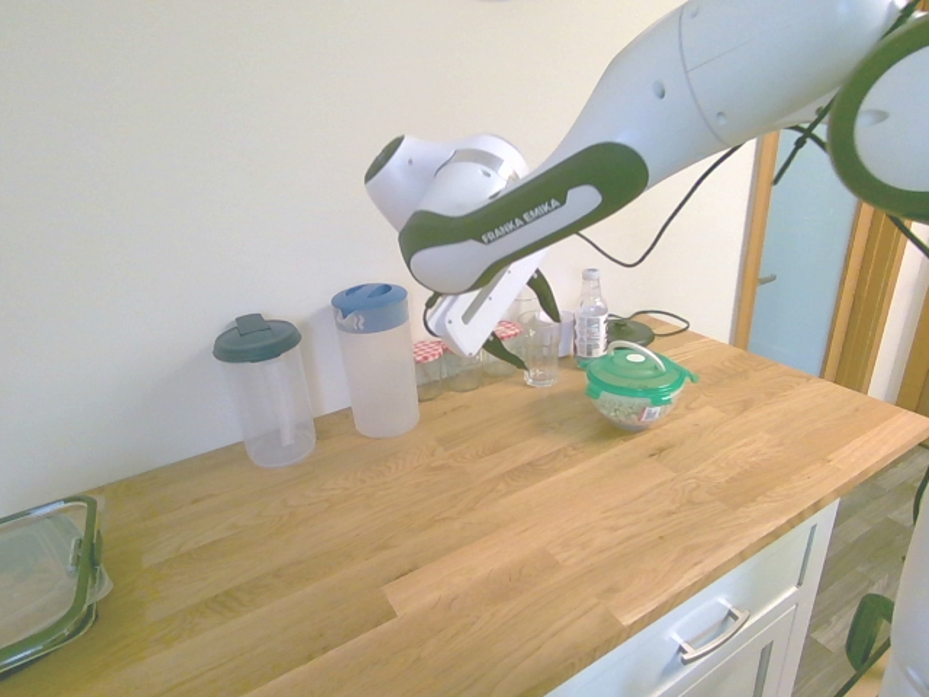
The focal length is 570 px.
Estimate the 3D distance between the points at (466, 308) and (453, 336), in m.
0.039
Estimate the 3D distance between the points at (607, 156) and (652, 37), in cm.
8.8
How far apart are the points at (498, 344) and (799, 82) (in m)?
0.477
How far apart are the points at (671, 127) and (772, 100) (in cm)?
6.5
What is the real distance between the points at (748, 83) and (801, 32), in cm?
3.8
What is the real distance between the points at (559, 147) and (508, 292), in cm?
31.5
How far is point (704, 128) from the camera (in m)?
0.411
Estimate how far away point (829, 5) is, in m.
0.339
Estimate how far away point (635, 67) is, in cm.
42.0
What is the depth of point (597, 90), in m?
0.449
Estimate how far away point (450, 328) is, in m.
0.721
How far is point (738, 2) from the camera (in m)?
0.370
